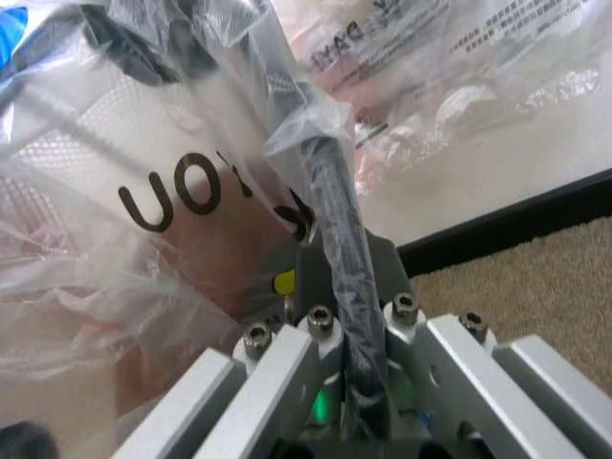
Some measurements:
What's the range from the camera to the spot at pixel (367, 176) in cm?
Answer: 33.2
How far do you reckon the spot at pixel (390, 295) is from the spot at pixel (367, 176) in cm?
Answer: 24.0
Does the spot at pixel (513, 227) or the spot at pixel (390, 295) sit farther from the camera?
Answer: spot at pixel (513, 227)
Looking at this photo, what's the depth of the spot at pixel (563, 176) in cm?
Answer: 37.0
